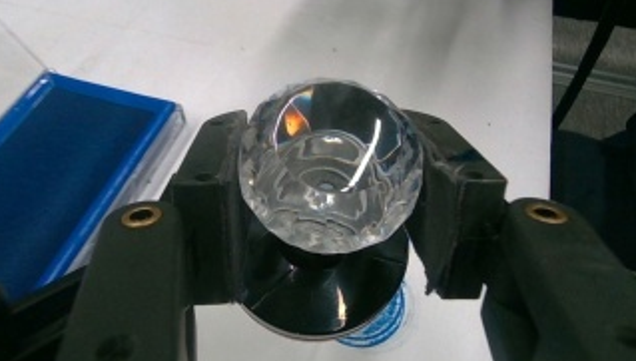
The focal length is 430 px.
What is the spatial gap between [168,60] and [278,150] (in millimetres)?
221

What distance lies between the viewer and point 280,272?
102mm

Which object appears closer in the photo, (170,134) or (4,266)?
(4,266)

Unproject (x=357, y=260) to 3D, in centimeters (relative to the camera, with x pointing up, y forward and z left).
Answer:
(-1.9, 10.1, -0.9)

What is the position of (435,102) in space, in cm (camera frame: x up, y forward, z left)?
(4.4, 24.9, -6.7)

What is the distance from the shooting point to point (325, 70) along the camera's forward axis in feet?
0.862

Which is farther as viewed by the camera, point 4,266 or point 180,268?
point 4,266

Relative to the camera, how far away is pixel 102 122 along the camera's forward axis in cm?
21.9

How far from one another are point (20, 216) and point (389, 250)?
0.562ft

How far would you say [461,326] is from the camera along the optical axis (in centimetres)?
18.0

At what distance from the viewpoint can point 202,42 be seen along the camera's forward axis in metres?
0.276

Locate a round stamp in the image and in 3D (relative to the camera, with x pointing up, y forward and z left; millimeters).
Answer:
(329, 166), at (2, 76, -2)

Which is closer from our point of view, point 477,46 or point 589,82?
point 477,46

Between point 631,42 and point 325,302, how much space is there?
1538 mm

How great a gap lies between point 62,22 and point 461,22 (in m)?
0.271

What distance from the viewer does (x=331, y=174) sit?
0.076 m

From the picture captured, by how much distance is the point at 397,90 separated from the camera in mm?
254

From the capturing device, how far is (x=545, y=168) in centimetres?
22.5
